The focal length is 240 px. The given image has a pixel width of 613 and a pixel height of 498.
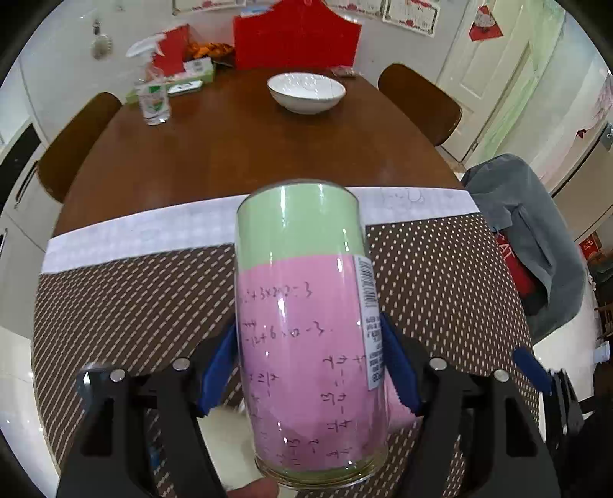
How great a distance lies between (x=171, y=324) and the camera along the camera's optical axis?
0.223m

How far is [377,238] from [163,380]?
29.1 centimetres

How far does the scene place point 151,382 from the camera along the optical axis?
2.41 inches

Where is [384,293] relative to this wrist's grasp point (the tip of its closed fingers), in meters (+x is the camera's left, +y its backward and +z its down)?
(-0.091, -0.139, 0.009)

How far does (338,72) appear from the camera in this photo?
59.7cm

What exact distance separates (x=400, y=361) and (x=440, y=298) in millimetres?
239

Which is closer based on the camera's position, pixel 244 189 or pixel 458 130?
pixel 244 189

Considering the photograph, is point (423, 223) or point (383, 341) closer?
point (383, 341)

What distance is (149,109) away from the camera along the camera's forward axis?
1.169 ft

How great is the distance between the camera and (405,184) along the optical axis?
1.207 feet

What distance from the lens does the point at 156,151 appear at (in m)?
0.351

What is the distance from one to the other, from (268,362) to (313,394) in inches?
0.77

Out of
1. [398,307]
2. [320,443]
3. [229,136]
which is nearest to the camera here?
[320,443]

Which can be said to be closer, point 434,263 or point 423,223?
point 434,263

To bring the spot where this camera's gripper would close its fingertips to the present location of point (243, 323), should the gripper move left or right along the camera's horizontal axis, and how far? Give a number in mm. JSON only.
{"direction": "left", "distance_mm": 26}

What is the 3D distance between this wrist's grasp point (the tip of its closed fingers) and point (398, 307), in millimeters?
172

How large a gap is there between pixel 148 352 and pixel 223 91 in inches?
24.37

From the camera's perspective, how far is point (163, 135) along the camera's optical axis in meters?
0.378

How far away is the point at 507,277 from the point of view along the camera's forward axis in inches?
12.08

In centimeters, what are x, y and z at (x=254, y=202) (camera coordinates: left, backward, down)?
(2.3, -9.8, -2.3)

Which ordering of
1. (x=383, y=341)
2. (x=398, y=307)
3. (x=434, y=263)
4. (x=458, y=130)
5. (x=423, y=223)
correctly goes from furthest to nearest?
(x=458, y=130) → (x=423, y=223) → (x=434, y=263) → (x=398, y=307) → (x=383, y=341)

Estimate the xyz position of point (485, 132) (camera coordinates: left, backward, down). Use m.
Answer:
(-1.616, -1.471, -1.141)

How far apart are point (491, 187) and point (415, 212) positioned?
1.307 feet

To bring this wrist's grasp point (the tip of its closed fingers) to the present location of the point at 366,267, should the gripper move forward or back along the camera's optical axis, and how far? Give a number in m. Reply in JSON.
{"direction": "back", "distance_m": 0.031}

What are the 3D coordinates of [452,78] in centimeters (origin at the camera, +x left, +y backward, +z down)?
(-124.2, -129.4, -154.1)

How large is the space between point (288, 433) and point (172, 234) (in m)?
0.285

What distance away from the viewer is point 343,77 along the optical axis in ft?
1.983
